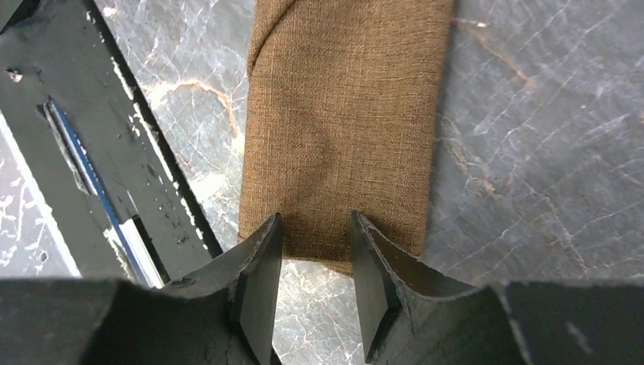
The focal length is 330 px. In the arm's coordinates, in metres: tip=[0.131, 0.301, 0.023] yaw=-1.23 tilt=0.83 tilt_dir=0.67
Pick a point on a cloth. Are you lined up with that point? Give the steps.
Cloth: at (345, 55)
Spot straight below the gripper: (321, 218)
Offset right in the image: about 0.009 m
Offset up in the image: about 0.074 m
Image right, in the arm's axes = (cos(yaw), sin(yaw)) = (cos(-1.23), sin(-1.23)) = (0.334, -0.942)
Image up, in the arm's axes = (-sin(yaw), cos(yaw)) = (0.942, 0.334)
Move = offset right * image right + offset up * image up = 0.009 * (0.334, -0.942) + 0.074 * (0.942, 0.334) = (0.073, 0.016) m
New position = tip + move = (0.131, 0.301) + (0.073, 0.016) = (0.204, 0.317) m
Length of the move = sqrt(0.073^2 + 0.016^2) = 0.075 m
Lined up (within 0.02 m)? 0.075 >= 0.02, so no
